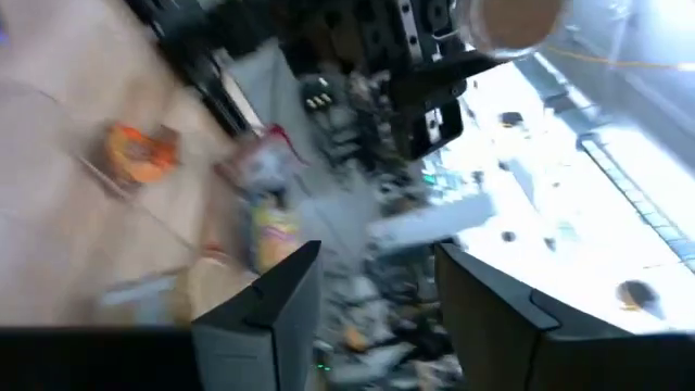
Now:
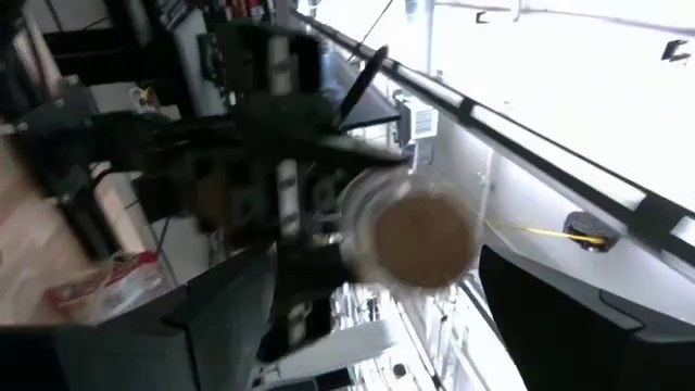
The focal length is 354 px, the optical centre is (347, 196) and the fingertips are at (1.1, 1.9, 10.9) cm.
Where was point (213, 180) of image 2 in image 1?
[345, 24]
